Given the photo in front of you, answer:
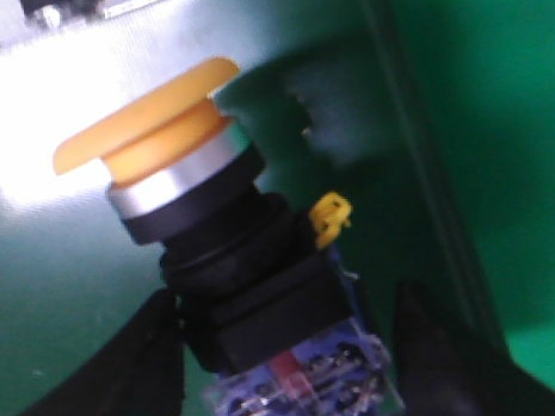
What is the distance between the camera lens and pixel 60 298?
18.5 centimetres

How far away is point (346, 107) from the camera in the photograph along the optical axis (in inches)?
6.47

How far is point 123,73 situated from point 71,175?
0.114ft

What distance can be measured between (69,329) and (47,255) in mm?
24

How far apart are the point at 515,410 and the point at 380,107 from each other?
107mm

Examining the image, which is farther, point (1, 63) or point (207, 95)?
point (1, 63)

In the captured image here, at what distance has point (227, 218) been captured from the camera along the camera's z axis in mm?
101

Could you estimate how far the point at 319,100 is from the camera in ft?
0.540

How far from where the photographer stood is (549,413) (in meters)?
0.071

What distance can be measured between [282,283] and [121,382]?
0.101 ft

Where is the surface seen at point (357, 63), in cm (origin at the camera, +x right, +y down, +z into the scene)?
(2.2, -4.0, 16.2)

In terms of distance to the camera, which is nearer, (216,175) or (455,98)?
(216,175)

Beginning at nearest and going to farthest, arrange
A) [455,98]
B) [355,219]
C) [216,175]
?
[216,175]
[355,219]
[455,98]

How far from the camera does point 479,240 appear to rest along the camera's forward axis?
23.2cm

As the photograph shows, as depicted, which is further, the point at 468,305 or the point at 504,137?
the point at 504,137

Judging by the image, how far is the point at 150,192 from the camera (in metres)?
0.095

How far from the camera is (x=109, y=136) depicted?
0.091 m

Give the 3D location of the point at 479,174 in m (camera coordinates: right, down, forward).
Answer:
(0.078, -0.013, 0.226)

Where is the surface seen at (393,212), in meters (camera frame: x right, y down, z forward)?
(0.033, 0.001, 0.169)

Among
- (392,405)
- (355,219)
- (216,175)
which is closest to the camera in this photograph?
(392,405)

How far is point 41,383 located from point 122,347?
0.383 feet

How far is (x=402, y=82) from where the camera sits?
0.163 metres

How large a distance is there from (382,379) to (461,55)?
16.9 cm
